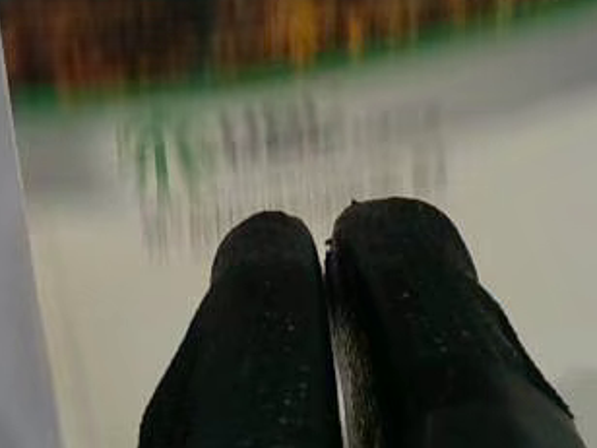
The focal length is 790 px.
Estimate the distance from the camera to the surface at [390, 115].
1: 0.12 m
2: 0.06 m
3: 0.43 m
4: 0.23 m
4
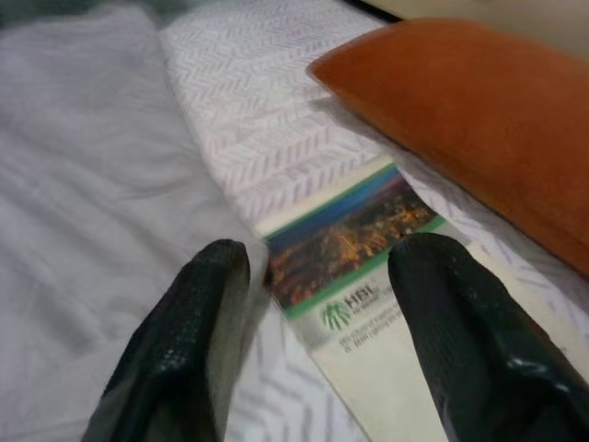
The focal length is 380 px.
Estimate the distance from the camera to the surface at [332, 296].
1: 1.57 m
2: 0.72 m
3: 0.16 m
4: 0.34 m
4
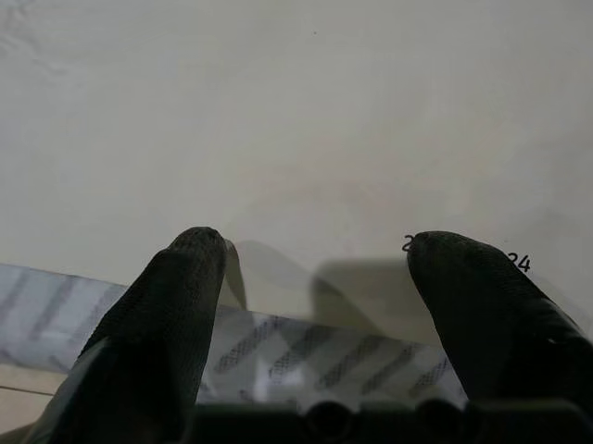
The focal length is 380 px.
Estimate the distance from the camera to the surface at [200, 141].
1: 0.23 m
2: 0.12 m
2
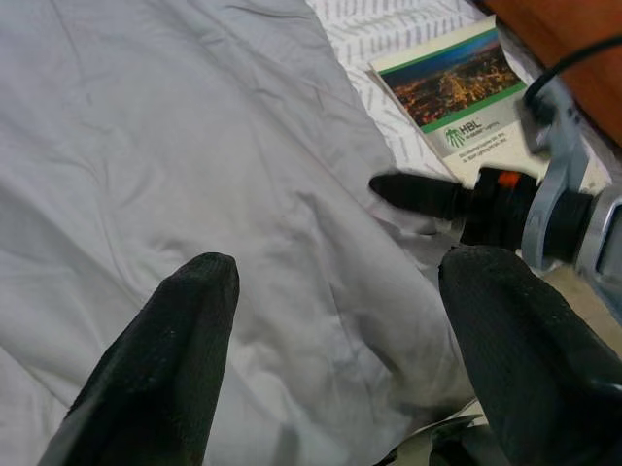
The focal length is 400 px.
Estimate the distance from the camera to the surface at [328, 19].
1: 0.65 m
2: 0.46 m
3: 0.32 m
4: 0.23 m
2
